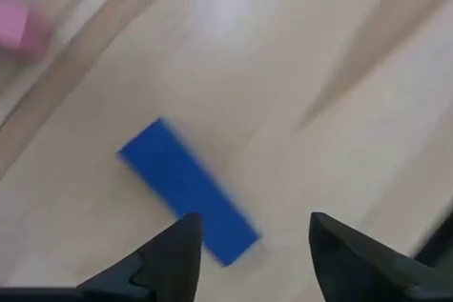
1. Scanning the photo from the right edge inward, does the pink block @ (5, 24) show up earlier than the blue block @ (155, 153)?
No
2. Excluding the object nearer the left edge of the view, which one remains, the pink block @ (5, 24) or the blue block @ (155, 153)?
The blue block
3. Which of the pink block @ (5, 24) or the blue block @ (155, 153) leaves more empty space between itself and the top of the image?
The blue block
